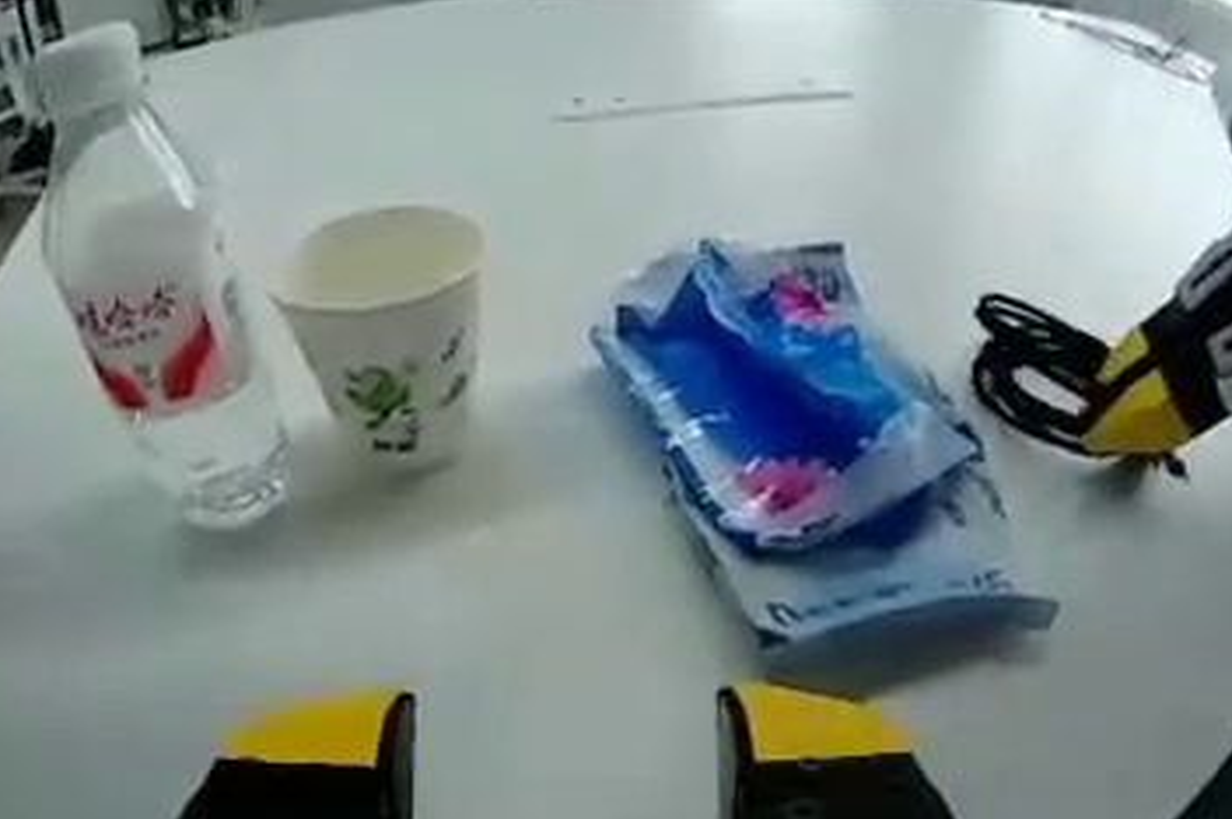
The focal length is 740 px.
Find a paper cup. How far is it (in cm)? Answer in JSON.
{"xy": [386, 330], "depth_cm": 22.5}
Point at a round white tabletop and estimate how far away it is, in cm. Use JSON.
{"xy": [897, 169], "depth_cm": 49.3}
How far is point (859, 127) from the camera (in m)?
0.558
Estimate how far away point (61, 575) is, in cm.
22.9
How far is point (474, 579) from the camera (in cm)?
23.7
